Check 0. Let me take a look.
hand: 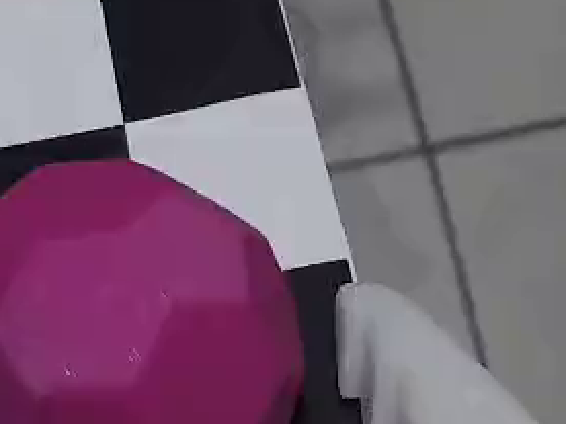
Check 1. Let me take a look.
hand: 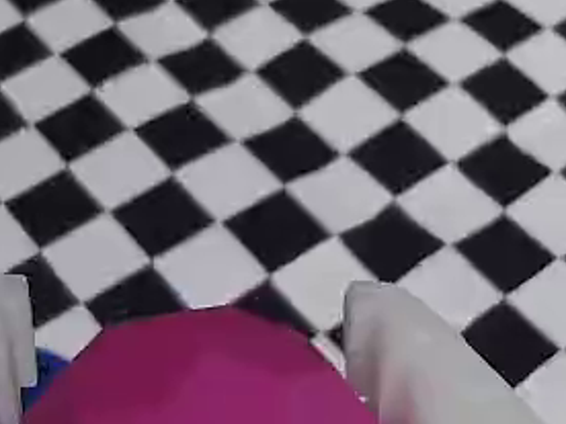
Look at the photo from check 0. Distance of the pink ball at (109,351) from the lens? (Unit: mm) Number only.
83

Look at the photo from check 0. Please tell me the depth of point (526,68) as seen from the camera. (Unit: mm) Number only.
906

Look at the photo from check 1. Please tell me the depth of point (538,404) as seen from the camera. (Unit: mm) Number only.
249

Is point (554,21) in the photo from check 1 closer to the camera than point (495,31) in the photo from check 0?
Yes.

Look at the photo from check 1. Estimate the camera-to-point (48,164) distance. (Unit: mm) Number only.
299

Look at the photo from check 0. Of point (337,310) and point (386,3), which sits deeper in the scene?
point (386,3)

